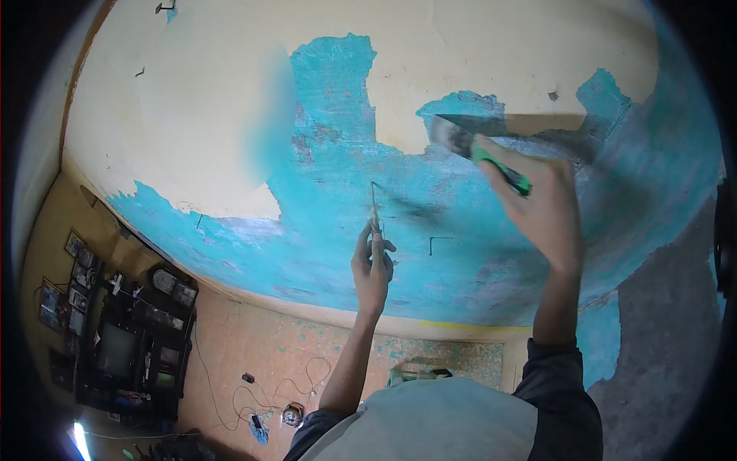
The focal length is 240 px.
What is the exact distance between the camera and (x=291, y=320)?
2.19m

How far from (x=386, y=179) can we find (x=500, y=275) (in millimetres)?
502

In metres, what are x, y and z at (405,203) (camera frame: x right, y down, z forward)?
(0.062, -0.067, 0.450)

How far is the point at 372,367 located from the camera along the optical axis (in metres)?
1.88

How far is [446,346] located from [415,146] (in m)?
2.04

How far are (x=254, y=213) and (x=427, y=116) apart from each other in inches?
20.02

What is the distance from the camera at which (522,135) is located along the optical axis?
0.861ft

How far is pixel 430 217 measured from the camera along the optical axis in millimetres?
477

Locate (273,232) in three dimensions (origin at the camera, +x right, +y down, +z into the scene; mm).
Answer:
(-301, -16, 674)

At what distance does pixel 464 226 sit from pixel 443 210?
0.07 m

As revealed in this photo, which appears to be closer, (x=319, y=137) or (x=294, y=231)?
(x=319, y=137)

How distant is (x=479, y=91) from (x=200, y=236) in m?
1.09

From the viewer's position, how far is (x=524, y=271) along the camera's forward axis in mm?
603

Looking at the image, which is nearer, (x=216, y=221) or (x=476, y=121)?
(x=476, y=121)

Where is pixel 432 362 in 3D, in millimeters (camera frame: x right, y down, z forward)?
(541, 1117, 1876)

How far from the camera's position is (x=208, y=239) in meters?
0.84

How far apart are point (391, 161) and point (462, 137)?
13.5cm

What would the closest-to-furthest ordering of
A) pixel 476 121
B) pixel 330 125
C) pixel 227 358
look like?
pixel 476 121 < pixel 330 125 < pixel 227 358

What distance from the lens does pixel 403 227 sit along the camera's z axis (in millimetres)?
531

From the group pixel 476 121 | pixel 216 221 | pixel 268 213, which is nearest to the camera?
pixel 476 121

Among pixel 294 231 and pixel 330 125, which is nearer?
pixel 330 125

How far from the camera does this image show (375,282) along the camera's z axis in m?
0.37

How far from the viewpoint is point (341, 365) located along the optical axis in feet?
1.23
